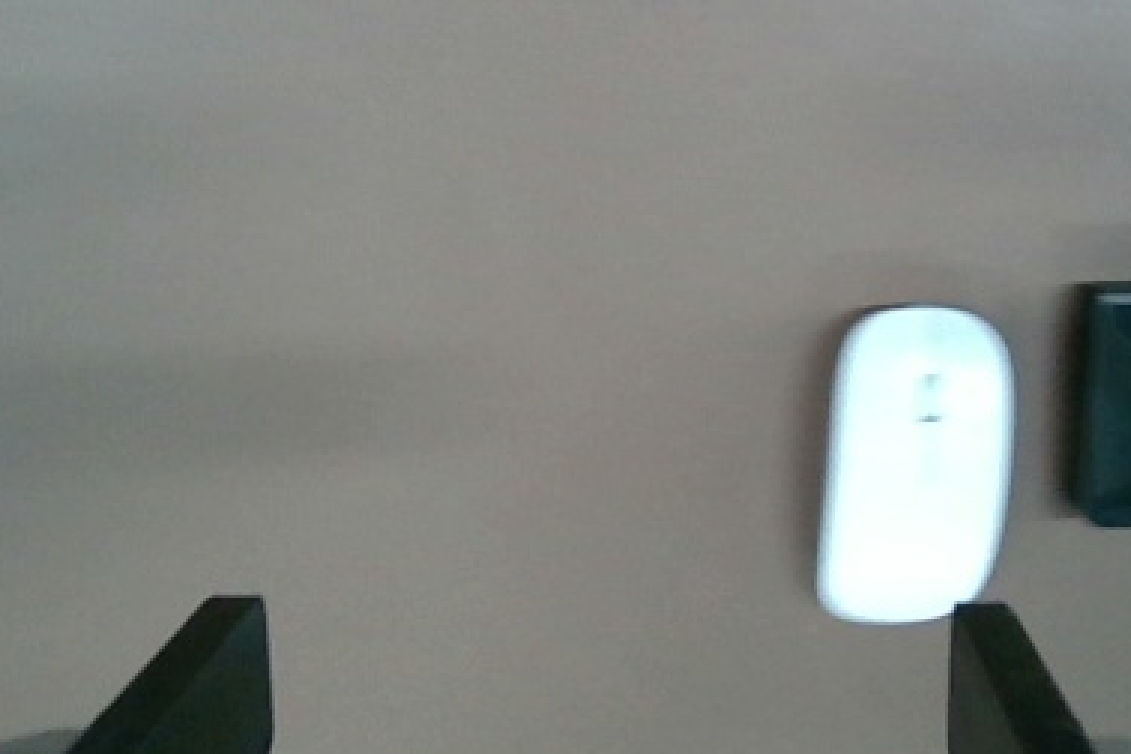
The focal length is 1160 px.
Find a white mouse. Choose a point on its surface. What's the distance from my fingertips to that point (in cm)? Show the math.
Where the fingertips would meet: pixel (609, 666), depth ≈ 16.4 cm
White mouse: pixel (923, 381), depth ≈ 37.1 cm
Forward = object depth - fingertip depth = 37.1 - 16.4 = 20.7 cm
Right of the fingertips ≈ 8.7 cm
Down from the fingertips ≈ -1.3 cm
Total distance = sqrt(forward^2 + right^2 + down^2) = sqrt(20.7^2 + 8.7^2 + (-1.3)^2) = 22.5 cm
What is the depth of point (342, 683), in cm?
39.5
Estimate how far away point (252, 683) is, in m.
0.15
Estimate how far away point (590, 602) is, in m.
0.40
